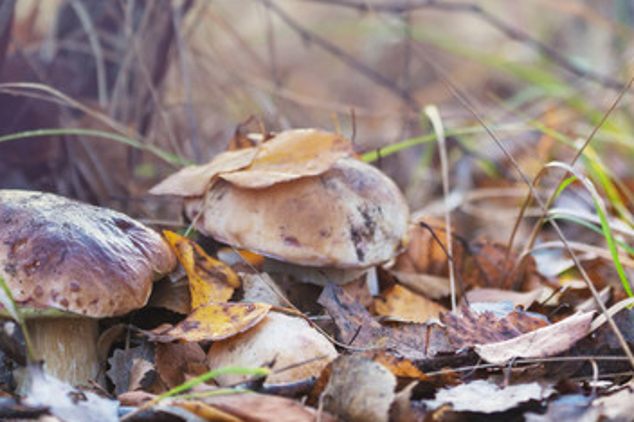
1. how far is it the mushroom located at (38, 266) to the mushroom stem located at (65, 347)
1.8 inches
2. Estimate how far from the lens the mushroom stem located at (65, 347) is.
18.7 inches
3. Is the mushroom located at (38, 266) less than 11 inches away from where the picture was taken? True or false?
false
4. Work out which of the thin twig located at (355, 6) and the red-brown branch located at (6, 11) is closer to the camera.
the red-brown branch
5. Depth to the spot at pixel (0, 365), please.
18.6 inches
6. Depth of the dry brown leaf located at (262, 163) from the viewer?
21.0 inches
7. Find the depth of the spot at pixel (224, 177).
20.5 inches
